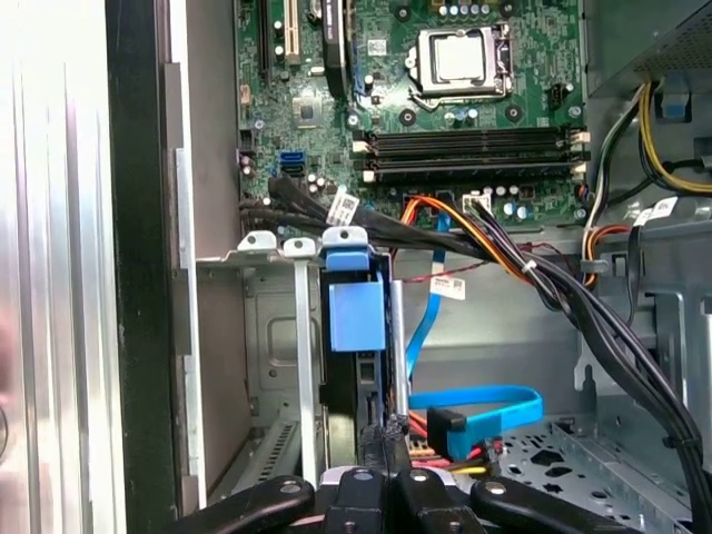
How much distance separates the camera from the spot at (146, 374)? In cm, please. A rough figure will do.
The spot at (146, 374) sits about 15cm away.

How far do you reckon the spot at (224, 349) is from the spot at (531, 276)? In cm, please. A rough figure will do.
Around 19cm.

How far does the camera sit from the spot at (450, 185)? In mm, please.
303mm or so.

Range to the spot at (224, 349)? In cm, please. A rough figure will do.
The depth is 27cm.

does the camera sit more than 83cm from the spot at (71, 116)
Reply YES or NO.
NO

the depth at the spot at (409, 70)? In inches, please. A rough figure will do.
It's roughly 12in from the lens.

